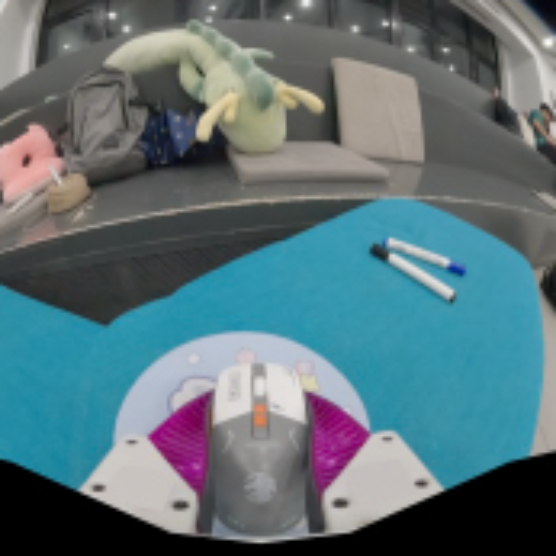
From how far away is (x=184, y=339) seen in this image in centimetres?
26.8

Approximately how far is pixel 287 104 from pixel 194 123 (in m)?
0.303

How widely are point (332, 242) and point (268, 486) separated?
1.270 feet

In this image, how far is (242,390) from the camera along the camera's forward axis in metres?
0.130

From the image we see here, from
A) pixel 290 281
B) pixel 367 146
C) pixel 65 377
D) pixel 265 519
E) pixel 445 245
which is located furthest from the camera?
pixel 367 146

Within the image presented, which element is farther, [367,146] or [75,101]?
[367,146]

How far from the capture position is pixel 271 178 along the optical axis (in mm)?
691

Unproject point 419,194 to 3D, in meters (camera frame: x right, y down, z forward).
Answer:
(0.406, -0.240, 0.708)

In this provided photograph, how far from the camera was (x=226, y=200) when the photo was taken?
1.936 feet

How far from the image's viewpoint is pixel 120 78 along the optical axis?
2.181ft

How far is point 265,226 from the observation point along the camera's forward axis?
0.620 metres

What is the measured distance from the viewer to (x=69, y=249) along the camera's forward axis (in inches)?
19.89

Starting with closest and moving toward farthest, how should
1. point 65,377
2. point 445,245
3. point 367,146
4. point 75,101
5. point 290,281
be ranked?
point 65,377 → point 290,281 → point 445,245 → point 75,101 → point 367,146

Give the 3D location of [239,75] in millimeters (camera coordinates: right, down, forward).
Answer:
(-103, -604, 669)

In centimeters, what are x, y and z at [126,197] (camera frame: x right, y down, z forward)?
(-39.4, -21.7, 64.4)

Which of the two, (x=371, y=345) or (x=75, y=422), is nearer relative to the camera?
(x=75, y=422)

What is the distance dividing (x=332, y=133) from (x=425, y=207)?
68.8cm

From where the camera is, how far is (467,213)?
2.504ft

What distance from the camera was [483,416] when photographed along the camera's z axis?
7.33 inches

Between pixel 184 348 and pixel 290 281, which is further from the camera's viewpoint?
pixel 290 281

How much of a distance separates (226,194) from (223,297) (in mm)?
373

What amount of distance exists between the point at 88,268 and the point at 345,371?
59.3cm

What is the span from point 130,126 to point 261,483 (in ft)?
3.328
